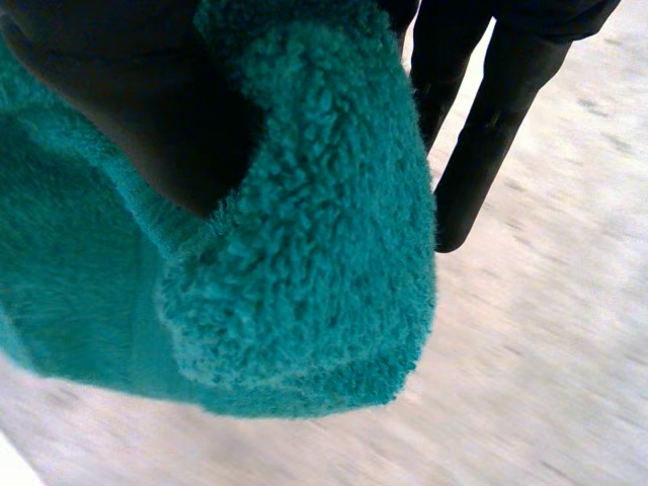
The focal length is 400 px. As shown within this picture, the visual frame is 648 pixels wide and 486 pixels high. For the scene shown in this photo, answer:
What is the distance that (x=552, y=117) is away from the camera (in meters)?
0.582

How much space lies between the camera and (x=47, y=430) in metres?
0.456

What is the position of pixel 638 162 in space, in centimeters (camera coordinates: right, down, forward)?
(45.0, -10.9, 55.9)

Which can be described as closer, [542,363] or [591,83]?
[542,363]

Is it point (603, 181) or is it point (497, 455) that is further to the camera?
point (603, 181)

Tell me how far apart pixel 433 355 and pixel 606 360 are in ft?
0.690

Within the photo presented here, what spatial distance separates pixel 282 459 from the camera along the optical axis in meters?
0.447

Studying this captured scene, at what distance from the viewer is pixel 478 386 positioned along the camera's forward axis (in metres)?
0.470

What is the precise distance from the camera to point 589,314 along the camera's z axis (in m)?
0.495

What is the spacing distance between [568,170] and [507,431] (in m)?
0.359

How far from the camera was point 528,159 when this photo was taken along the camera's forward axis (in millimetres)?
561

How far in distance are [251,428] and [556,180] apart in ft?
1.686

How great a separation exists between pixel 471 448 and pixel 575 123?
1.553ft

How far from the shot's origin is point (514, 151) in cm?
56.6

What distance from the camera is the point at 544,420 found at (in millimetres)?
458

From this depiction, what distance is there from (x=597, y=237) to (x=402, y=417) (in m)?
0.351

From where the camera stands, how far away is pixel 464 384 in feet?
1.544

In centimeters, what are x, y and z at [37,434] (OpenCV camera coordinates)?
(-32.5, 22.5, 45.4)

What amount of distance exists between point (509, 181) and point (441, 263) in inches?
6.20

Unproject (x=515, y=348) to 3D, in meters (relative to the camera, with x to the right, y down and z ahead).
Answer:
(0.238, 0.133, 0.483)
